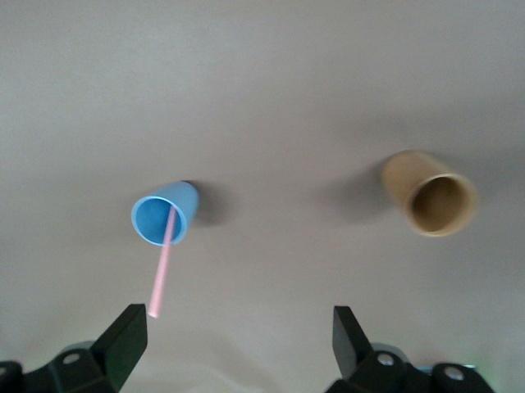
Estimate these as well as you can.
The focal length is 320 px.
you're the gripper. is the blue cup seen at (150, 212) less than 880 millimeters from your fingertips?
yes

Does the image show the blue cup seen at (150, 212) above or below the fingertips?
above

